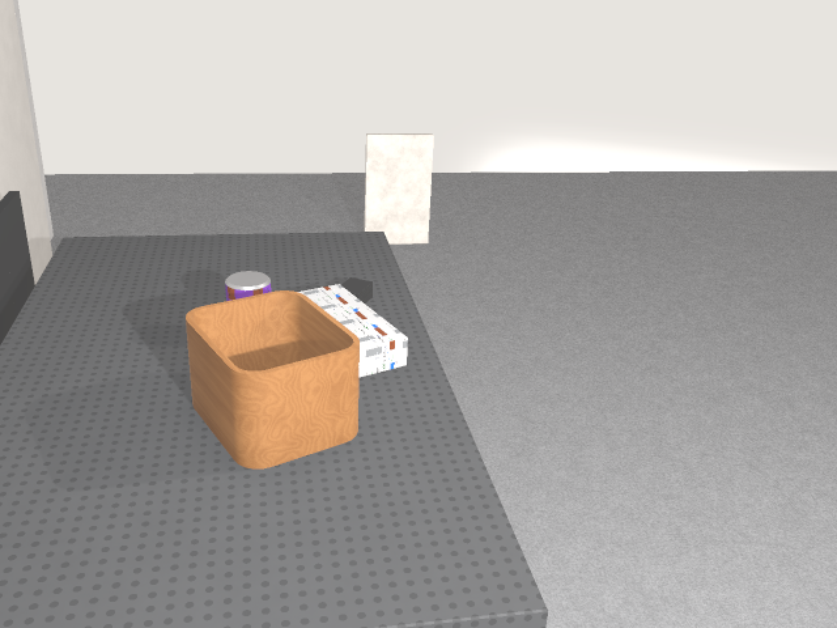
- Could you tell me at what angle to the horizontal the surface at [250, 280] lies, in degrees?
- 1°
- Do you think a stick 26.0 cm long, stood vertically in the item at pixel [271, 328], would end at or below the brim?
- No
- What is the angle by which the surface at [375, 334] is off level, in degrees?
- 0°
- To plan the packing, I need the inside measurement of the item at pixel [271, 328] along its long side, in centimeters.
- 20.6 cm
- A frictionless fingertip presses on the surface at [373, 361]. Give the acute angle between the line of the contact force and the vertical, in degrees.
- 90°
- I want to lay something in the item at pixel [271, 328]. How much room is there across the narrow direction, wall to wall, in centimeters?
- 16.6 cm
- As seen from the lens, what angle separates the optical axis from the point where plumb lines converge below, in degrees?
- 65°
